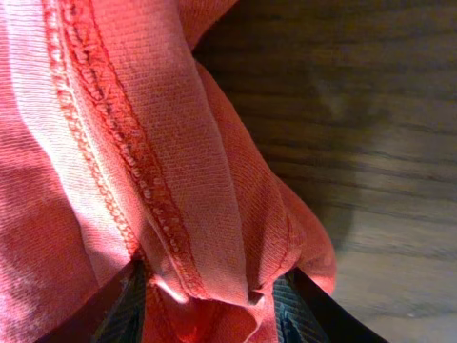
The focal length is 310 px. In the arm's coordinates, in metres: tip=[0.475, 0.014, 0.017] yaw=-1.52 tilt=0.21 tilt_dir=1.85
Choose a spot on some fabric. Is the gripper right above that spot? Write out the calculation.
Fabric: pixel (88, 168)
Going straight down, the gripper lands at: (206, 283)
Error right in the picture ≈ -0.032 m
Error up in the picture ≈ 0.037 m
Picture right, in the arm's axes = (cos(yaw), sin(yaw)) = (cos(-1.52), sin(-1.52)) = (0.051, -0.999)
Picture up, in the arm's axes = (-sin(yaw), cos(yaw)) = (0.999, 0.051)
Move = error right × picture right + error up × picture up = -0.032 × (0.051, -0.999) + 0.037 × (0.999, 0.051) = (0.035, 0.034) m
Goal = tip + move = (0.475, 0.014) + (0.035, 0.034) = (0.510, 0.048) m
Distance to move = √(0.035² + 0.034²) = 0.049 m
Lined up (within 0.02 m)? 0.049 ≥ 0.02, so no
